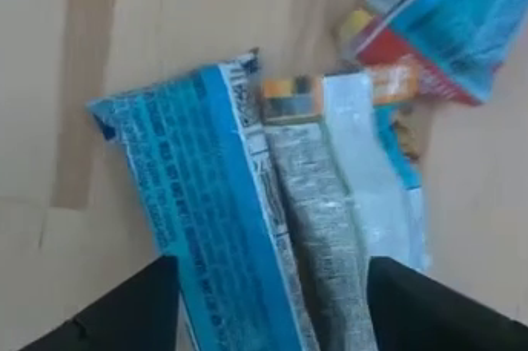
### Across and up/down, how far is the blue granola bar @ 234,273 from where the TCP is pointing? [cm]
1 centimeter left; 0 centimeters up

